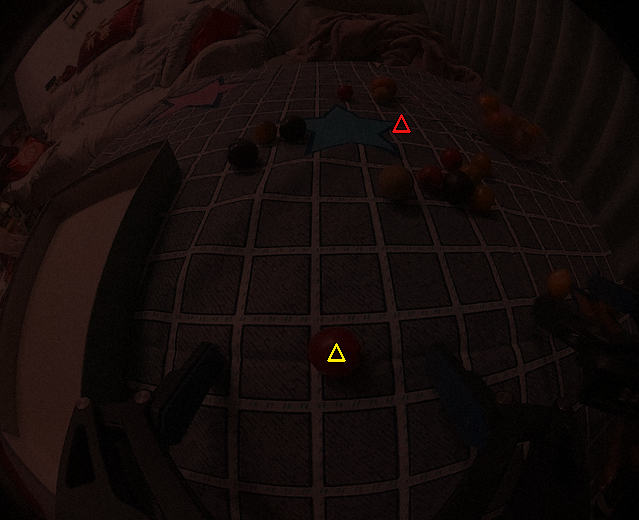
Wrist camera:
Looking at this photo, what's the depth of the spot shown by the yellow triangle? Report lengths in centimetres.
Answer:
It's roughly 9.6 centimeters from the lens.
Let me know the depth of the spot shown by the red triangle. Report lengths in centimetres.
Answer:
Estimated at 24.0 centimeters.
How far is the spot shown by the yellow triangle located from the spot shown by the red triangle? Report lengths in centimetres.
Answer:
26.8 centimeters or so.
